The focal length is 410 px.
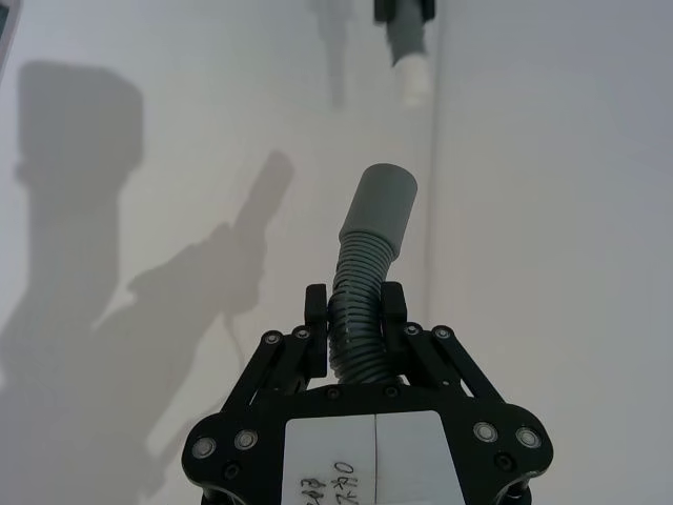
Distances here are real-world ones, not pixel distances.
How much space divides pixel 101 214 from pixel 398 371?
202mm

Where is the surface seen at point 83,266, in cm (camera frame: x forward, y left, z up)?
(23.8, 14.8, -0.8)

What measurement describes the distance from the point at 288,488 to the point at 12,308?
0.659ft

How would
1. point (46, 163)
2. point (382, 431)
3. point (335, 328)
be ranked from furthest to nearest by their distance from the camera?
point (46, 163), point (335, 328), point (382, 431)

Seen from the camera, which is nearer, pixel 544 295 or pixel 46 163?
pixel 46 163

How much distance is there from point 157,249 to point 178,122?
0.09 m

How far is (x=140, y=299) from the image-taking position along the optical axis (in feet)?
0.85

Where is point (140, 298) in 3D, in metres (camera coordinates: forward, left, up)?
(0.260, 0.125, -0.029)

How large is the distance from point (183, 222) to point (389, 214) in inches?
6.57

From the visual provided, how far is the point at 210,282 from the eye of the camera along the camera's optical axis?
296 mm

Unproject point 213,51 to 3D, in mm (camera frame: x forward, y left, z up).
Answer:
(302, 92, 148)

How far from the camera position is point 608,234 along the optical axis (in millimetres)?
480

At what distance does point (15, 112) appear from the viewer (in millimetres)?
221

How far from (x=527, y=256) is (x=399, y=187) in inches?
13.78

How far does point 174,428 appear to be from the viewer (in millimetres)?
268

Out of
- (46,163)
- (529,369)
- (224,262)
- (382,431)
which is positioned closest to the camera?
(382,431)

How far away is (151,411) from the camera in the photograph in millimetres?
259

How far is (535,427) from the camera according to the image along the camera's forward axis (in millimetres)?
102

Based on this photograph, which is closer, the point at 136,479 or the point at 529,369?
the point at 136,479

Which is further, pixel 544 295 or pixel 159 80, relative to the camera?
pixel 544 295

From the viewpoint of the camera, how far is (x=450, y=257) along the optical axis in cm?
46.6

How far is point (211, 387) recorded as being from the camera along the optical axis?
29.2cm

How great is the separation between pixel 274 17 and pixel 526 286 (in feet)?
1.25
